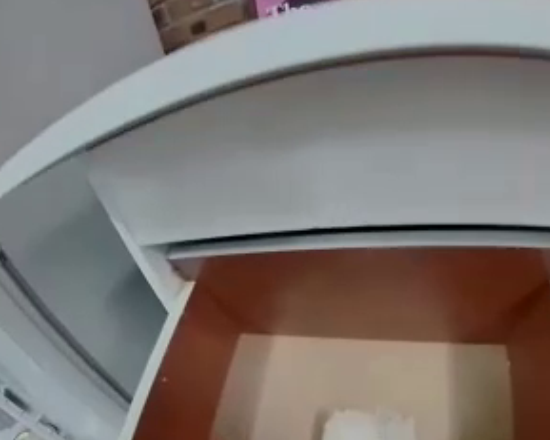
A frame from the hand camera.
Depth of pixel (117,290) from the viewer, in cm?
40.2 centimetres
What's the spatial distance between pixel (413,149) and pixel (543,296), in cm?
15.2 centimetres
Given pixel (314,433) and pixel (59,181), return the one farther from the camera.
pixel (59,181)
